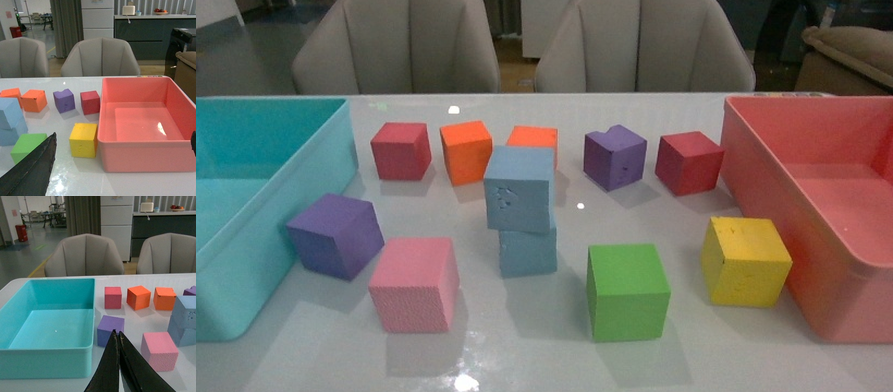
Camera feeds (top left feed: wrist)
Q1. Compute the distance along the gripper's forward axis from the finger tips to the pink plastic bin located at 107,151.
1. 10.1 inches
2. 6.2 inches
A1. 2

